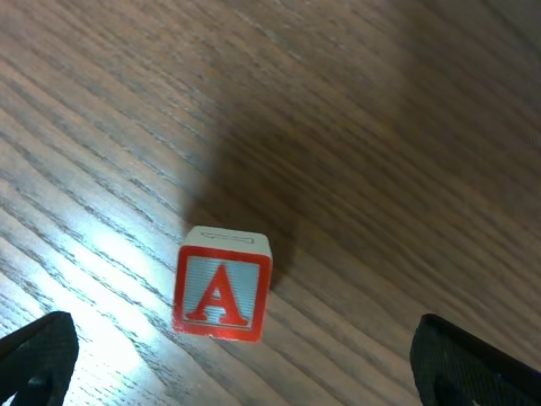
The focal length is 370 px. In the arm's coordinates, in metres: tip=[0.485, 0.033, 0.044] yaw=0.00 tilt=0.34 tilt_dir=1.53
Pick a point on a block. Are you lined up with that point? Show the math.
Block: at (223, 257)
Where the gripper would land: (236, 302)
Offset right in the image: about -0.004 m
Offset up in the image: about 0.015 m
Image right, in the arm's axes = (cos(yaw), sin(yaw)) = (cos(0.00), sin(0.00)) = (1.000, 0.000)
Image up, in the arm's axes = (-sin(yaw), cos(yaw)) = (0.000, 1.000)
Move = offset right * image right + offset up * image up = -0.004 * (1.000, 0.000) + 0.015 * (0.000, 1.000) = (-0.004, 0.015) m
Target = tip + move = (0.485, 0.033) + (-0.004, 0.015) = (0.481, 0.048) m
Length of the move = sqrt((-0.004)^2 + 0.015^2) = 0.016 m
Lined up (within 0.02 m)? 0.016 < 0.02, so yes
